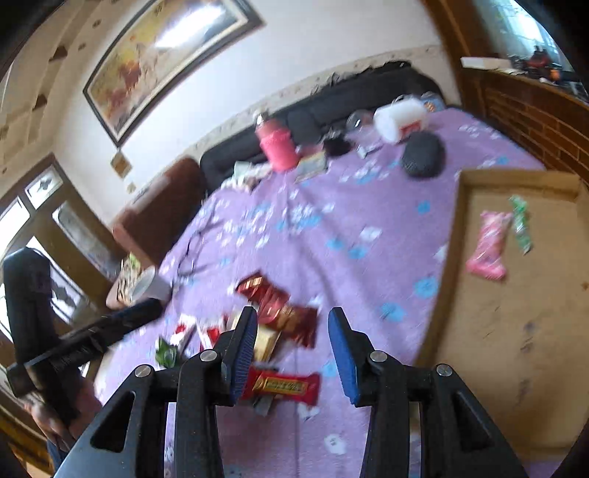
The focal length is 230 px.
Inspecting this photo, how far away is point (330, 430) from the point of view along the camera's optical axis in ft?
0.477

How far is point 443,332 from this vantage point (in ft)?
0.501

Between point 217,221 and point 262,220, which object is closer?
point 262,220

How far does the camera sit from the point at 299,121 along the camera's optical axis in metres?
1.297

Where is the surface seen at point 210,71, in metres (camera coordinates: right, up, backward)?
(-0.621, 1.408, -1.243)

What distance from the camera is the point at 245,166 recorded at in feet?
2.285

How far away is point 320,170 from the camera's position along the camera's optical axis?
49.2 centimetres

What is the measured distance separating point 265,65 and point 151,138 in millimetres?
1266

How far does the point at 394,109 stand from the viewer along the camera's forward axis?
0.372 meters

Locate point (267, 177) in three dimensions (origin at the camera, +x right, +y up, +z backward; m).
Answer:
(-0.068, 0.223, -0.629)

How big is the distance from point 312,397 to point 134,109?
245.5 centimetres

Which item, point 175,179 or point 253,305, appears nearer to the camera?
point 253,305

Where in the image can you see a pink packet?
(488, 245)

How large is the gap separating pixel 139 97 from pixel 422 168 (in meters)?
2.302

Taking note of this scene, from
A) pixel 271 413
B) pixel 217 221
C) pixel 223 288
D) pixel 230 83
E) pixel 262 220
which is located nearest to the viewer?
pixel 271 413

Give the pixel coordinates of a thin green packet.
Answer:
[521,224]

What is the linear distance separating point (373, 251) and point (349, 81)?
145.5cm

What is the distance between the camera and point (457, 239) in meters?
0.184

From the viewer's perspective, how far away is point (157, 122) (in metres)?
1.551
